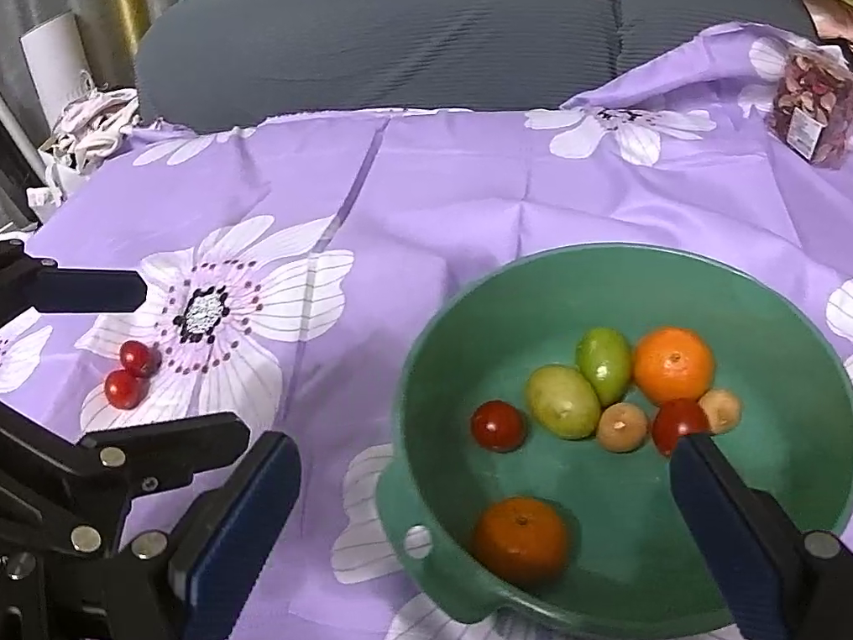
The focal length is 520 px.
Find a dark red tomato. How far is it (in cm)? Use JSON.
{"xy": [495, 426], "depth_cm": 25.9}
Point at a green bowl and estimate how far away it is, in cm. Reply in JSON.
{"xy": [635, 581], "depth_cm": 20.7}
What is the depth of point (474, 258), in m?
0.386
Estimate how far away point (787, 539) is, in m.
0.070
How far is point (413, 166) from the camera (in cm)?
50.5
